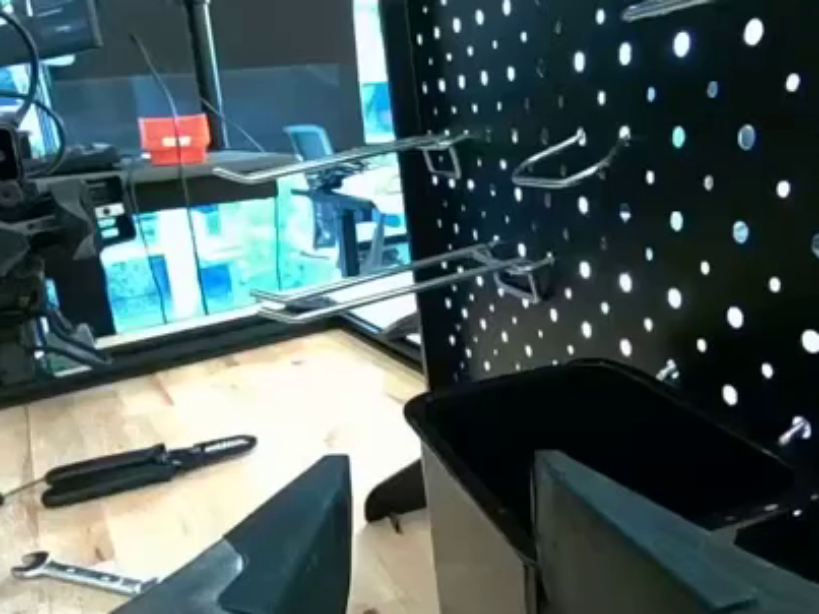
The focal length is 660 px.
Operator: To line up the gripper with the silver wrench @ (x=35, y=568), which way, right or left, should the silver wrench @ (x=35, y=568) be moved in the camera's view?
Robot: right
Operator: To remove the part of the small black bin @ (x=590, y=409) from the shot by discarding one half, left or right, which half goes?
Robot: right
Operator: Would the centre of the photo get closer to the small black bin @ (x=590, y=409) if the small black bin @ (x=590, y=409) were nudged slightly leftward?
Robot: yes
